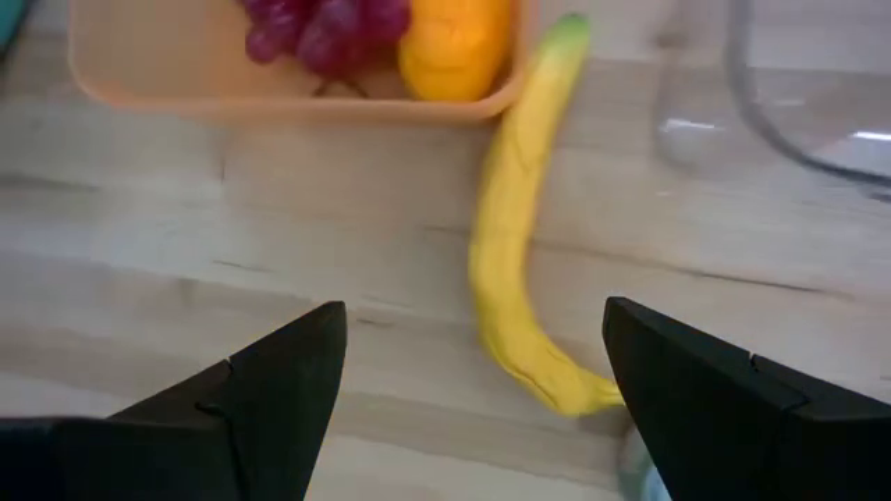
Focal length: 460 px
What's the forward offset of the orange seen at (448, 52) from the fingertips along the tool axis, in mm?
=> 113 mm
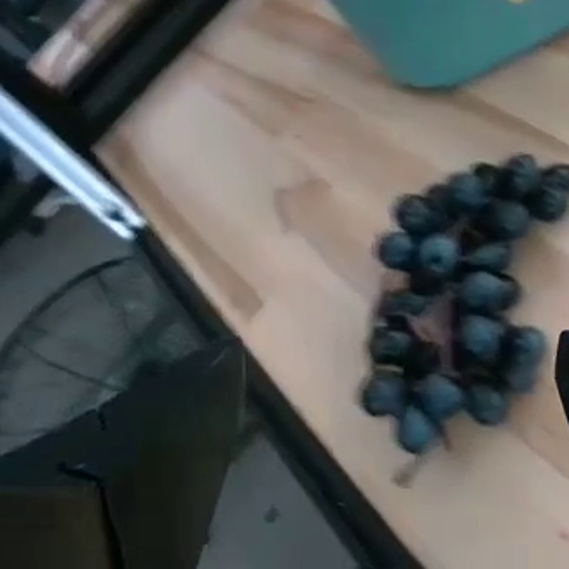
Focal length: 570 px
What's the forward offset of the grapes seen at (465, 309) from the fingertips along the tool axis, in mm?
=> 113 mm
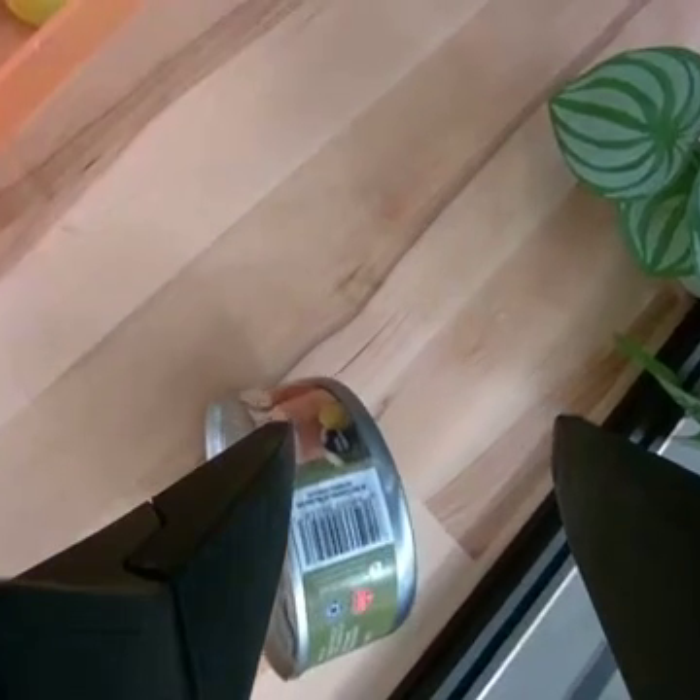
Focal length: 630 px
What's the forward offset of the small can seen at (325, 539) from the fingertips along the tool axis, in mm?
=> 37 mm
